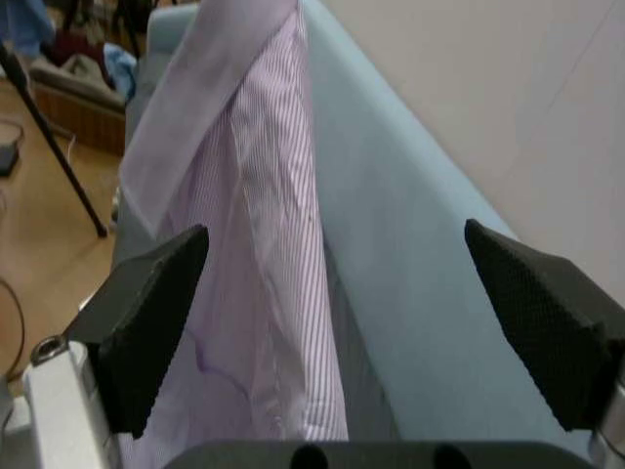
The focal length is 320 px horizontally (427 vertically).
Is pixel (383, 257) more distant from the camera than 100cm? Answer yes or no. no
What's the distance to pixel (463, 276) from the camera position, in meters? 0.630m
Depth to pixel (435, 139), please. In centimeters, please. 75.2cm
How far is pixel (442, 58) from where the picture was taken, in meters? 0.745m
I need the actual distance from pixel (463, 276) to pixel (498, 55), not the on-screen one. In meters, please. 0.337m
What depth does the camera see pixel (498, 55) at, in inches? 24.7in
